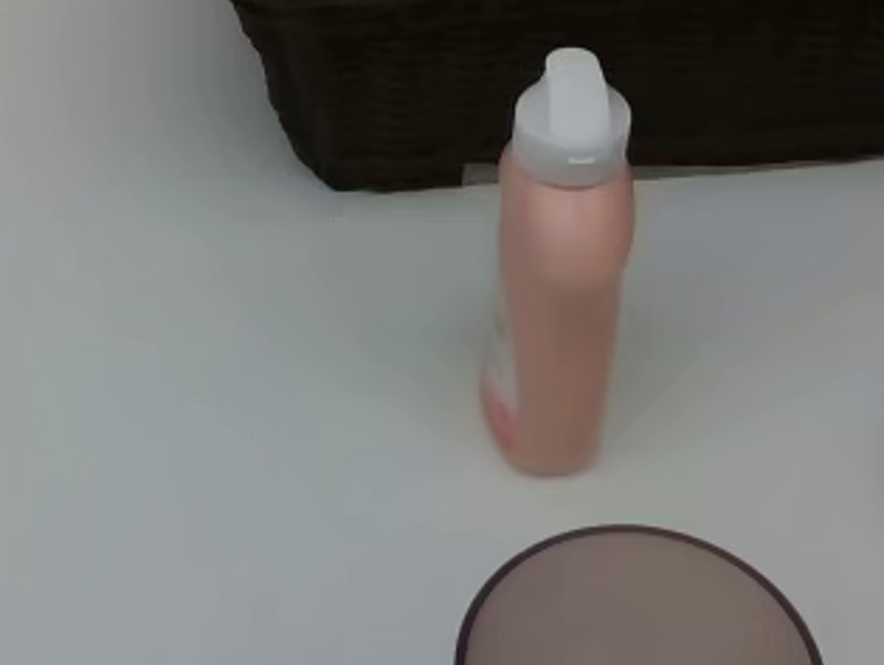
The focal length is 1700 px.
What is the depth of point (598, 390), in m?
0.45
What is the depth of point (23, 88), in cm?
57.7
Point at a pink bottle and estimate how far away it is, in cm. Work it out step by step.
Position in the image: (564, 176)
Endpoints: (498, 257), (624, 267)
Size in pixels = √((624 − 498)² + (267 − 257)²) = 126 px
Real size ≈ 3.2 cm
Depth = focal length × real size ÷ size in pixels = 1700 × 3.2 ÷ 126 = 43.2 cm
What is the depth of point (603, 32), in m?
0.49
